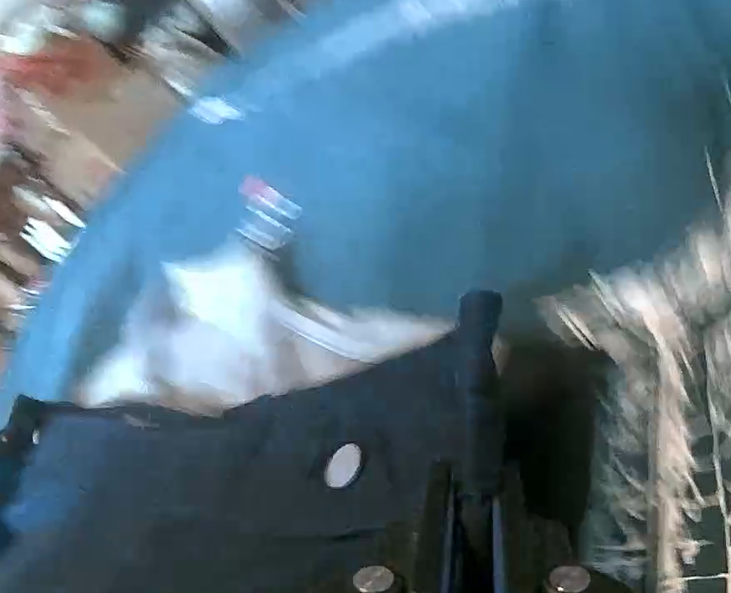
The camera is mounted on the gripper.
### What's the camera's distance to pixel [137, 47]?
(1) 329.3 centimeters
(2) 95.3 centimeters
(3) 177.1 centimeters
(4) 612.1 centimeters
(3)

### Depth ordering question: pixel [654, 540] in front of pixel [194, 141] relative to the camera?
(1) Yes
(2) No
(1)

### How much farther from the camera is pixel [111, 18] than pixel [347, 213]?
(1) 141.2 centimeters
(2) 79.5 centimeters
(1)

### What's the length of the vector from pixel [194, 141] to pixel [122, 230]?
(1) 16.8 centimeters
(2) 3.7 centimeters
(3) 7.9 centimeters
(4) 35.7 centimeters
(1)

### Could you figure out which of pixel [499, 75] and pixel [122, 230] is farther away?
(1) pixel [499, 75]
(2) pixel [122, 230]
(2)

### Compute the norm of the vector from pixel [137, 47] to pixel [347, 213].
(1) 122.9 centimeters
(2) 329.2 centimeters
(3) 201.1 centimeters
(3)

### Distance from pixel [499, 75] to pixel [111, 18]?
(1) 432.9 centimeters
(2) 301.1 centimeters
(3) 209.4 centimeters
(3)

